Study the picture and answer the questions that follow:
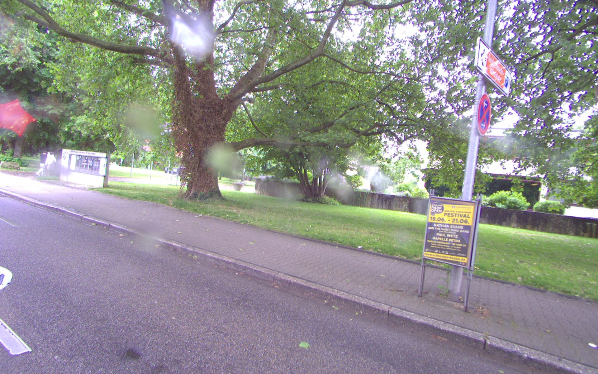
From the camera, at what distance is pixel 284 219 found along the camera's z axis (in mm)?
11246

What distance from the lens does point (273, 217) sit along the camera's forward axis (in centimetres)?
1123

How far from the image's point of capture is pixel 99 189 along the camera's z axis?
1517cm

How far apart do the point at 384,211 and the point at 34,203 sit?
791 inches

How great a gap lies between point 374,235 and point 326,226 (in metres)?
1.69

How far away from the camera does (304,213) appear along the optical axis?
1475cm

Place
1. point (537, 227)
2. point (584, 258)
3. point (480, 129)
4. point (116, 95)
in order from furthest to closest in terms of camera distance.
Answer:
point (537, 227)
point (116, 95)
point (584, 258)
point (480, 129)

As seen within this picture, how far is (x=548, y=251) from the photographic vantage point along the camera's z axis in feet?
35.6

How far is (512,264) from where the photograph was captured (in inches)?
285

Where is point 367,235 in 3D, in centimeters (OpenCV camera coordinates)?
(203, 115, 923)

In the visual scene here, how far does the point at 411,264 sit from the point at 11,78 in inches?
1304

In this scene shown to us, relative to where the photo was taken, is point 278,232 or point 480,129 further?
point 278,232

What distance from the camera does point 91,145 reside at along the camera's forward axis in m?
29.7

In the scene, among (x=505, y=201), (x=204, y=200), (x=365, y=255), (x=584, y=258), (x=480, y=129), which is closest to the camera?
(x=480, y=129)

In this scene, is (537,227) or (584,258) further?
(537,227)

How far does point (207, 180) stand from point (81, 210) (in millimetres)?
4845

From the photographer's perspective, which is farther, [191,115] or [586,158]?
[586,158]

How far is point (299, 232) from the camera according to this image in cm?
886

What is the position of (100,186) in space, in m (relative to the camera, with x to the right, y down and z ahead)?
(-10.50, -0.46, 16.11)

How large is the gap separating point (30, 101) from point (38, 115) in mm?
1287

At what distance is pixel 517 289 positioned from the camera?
5727 mm

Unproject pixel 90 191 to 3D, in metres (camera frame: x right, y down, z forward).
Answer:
(-10.03, -0.17, 14.70)

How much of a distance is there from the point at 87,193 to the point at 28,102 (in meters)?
19.8
